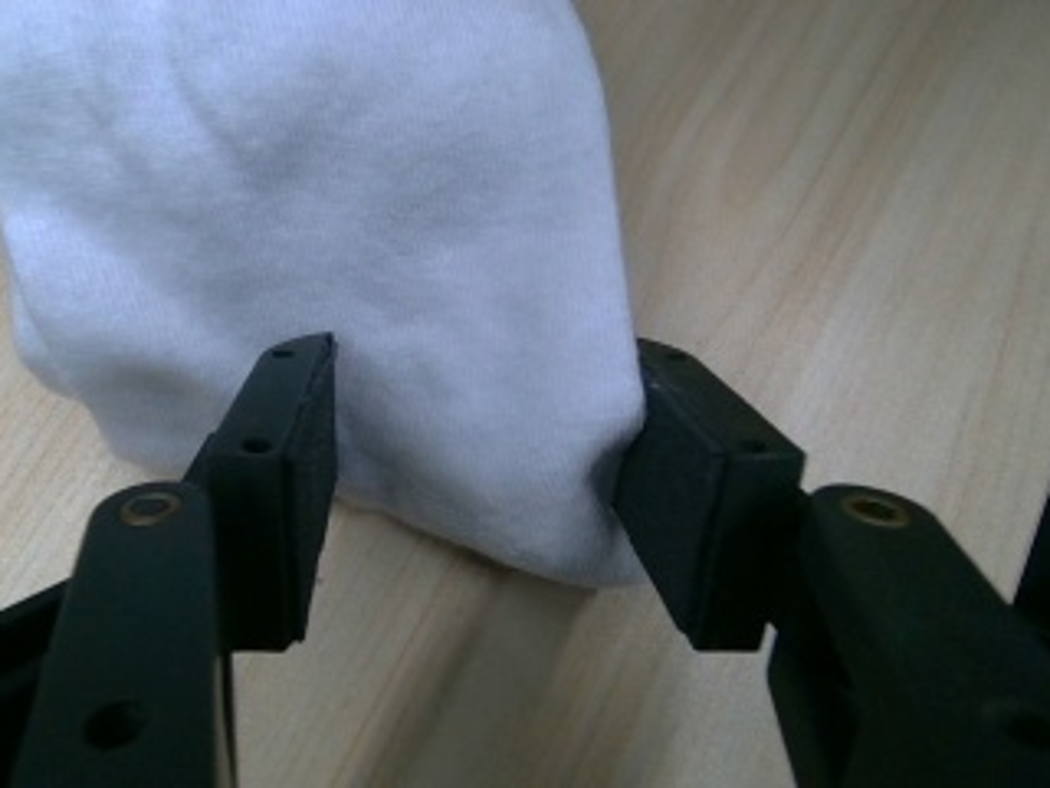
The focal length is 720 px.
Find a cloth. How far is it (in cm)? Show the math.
Position in the image: (280, 169)
Opposite edges: (14, 292), (625, 292)
Size in the image = 625 − 14 = 611 px
Physical size ≈ 7.8 cm
Depth = focal length × physical size ÷ size in the image = 720 × 7.8 ÷ 611 = 9.2 cm
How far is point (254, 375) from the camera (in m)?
0.09
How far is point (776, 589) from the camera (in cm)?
7.5
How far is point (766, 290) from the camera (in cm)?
12.5
